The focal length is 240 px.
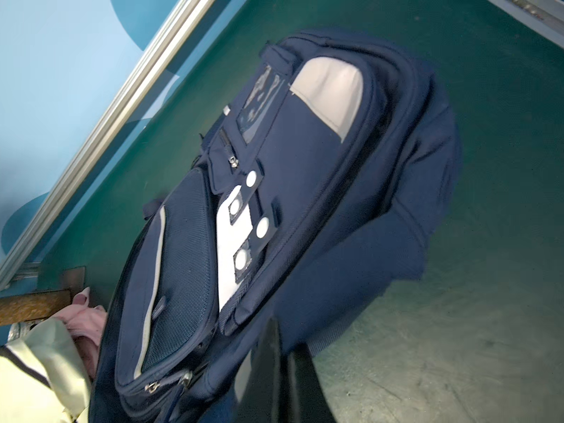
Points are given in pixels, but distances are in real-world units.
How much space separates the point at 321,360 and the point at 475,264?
0.601 ft

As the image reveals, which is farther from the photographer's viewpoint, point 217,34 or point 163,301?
point 217,34

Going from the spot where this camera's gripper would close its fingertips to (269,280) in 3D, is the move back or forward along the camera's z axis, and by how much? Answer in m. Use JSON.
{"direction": "forward", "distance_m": 0.063}

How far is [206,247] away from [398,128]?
0.627 ft

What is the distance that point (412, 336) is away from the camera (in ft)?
0.800

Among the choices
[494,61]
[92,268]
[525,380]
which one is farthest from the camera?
[92,268]

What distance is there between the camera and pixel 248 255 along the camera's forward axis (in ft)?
0.609

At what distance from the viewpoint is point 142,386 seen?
0.220 m

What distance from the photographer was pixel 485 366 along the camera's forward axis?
0.216 meters

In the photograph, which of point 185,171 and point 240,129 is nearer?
point 240,129

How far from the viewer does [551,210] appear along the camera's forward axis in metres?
0.216

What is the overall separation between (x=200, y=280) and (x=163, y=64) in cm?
41.0

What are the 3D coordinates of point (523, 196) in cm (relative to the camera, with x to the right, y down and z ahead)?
(21.7, -1.3, 22.4)

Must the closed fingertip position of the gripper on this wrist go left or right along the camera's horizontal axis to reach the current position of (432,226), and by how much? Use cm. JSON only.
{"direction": "right", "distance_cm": 7.0}

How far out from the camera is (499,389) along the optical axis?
0.210 m

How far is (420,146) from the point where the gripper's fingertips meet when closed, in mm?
110

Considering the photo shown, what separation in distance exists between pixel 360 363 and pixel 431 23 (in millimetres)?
359

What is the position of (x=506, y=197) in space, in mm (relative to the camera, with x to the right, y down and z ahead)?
(207, -12, 230)

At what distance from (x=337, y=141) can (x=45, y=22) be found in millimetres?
492

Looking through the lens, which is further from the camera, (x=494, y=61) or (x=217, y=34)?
(x=217, y=34)

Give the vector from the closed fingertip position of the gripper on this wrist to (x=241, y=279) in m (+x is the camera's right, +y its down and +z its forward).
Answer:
(-0.027, 0.001, 0.086)

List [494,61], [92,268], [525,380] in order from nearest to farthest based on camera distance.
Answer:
[525,380] → [494,61] → [92,268]

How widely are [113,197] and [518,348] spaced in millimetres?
737

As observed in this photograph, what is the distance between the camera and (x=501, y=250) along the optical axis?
8.89 inches

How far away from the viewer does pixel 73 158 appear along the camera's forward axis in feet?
1.634

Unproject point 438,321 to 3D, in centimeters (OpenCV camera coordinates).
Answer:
(14.7, 9.7, 23.5)

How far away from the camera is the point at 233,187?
245mm
